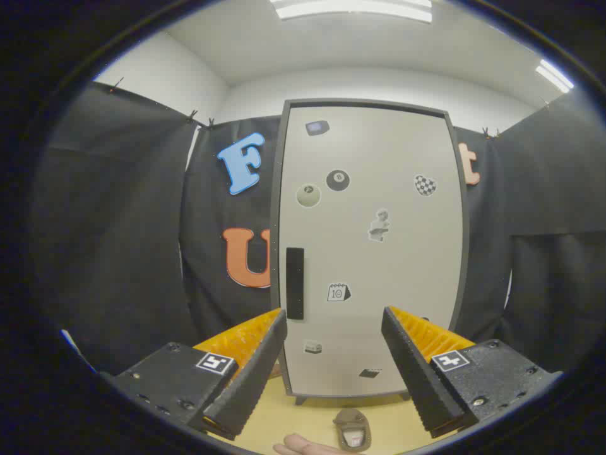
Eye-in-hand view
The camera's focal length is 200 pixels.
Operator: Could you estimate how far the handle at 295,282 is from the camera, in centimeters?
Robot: 35.0 centimetres
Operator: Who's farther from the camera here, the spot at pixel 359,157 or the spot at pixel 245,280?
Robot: the spot at pixel 245,280
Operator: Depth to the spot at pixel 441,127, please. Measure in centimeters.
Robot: 28.7 centimetres
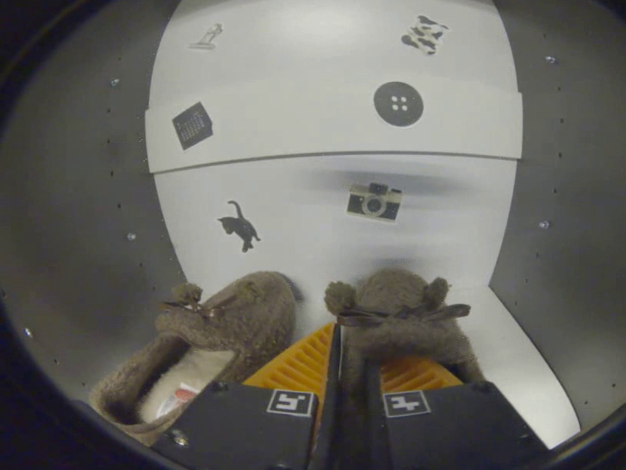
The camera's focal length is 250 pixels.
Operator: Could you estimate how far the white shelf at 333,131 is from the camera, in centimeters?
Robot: 16.6 centimetres
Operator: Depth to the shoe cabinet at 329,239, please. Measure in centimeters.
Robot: 20.9 centimetres
